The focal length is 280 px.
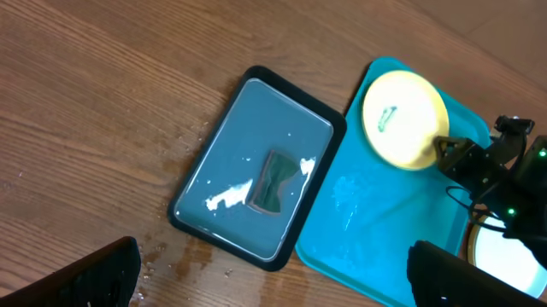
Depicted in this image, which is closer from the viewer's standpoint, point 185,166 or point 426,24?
point 185,166

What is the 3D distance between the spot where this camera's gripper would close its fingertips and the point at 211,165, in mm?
340

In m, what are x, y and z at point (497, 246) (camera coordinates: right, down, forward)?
(0.431, 0.180, 0.532)

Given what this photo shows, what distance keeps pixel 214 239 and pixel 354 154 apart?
0.893ft

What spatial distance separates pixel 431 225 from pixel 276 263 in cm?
30.2

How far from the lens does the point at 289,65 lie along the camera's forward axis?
48.4cm

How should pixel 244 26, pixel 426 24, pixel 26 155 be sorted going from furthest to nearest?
pixel 426 24 > pixel 244 26 > pixel 26 155

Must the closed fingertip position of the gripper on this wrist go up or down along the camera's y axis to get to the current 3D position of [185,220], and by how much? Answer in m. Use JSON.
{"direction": "down", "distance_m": 0.063}

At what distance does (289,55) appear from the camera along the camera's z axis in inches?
19.17

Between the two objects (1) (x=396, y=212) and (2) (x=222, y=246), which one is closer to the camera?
(2) (x=222, y=246)

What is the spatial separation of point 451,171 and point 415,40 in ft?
0.952

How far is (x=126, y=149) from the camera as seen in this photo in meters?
0.398

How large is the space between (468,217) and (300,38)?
470mm

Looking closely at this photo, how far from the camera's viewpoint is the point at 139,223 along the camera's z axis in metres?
0.390

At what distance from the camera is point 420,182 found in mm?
516

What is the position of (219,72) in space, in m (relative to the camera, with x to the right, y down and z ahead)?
(-0.090, -0.132, 0.450)

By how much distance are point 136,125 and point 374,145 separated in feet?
1.285

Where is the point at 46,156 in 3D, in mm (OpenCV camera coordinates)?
(-308, 3, 372)

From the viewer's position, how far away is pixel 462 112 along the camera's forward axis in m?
0.557

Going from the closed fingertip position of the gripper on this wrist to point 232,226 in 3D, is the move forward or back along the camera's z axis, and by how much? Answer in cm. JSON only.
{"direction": "forward", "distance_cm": 32.2}

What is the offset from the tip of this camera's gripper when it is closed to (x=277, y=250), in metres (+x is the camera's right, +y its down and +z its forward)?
(0.005, 0.115, 0.332)

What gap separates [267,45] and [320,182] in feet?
0.823

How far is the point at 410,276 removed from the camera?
0.310 ft

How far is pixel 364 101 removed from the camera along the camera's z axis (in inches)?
19.56

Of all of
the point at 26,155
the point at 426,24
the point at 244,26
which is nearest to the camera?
the point at 26,155

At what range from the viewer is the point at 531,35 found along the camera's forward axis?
0.542m

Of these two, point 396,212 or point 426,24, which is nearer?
point 396,212
